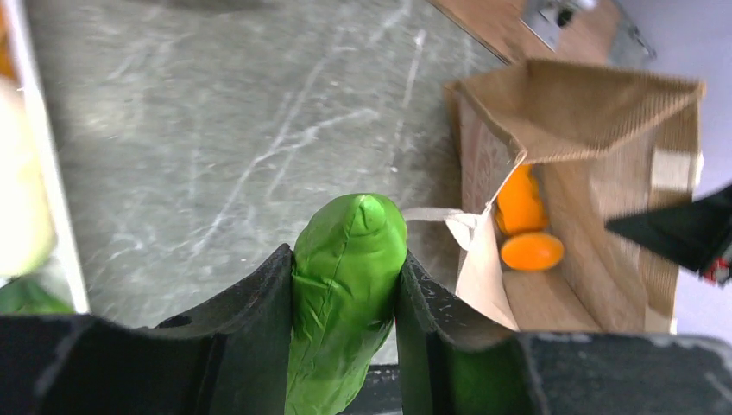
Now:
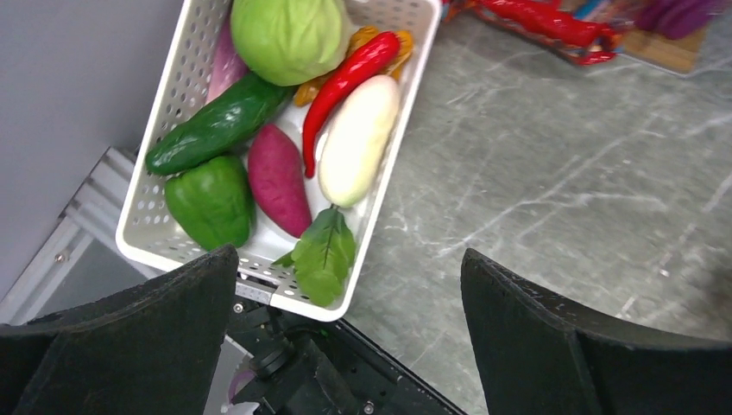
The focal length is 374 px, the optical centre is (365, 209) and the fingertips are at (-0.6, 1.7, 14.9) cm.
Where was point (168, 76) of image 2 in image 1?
out of view
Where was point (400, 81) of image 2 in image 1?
[15, 75]
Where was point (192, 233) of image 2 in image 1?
out of view
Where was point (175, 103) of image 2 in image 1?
out of view
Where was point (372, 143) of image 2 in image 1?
[25, 178]
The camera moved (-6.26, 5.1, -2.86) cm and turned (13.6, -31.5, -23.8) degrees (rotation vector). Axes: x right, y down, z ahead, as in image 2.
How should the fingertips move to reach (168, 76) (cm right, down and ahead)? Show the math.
Same point in image 1: out of view, so can't triangulate
Estimated depth ~ 31.3 cm
Right of the camera ~ -16.6 cm
Down from the camera ~ -11.3 cm
From the fingertips = (right, down, depth) - fingertips = (-16.6, -11.3, 31.3) - (-0.6, 1.7, 14.9) = (-16.0, -13.0, 16.4) cm
Between the fingers? no
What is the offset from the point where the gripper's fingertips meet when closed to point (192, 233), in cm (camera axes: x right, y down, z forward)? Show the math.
Same point in image 1: out of view, so can't triangulate
Estimated depth ~ 34.7 cm
Right of the camera = (x - centre x) * depth / focal length = (192 - 365) * 34.7 / 374 = -16.1 cm
Down from the camera = (y - centre y) * depth / focal length = (233 - 209) * 34.7 / 374 = 2.2 cm
From the fingertips = (right, down, depth) - fingertips = (-16.1, 2.2, 34.7) - (-0.6, 1.7, 14.9) = (-15.5, 0.5, 19.8) cm
Between the fingers? no
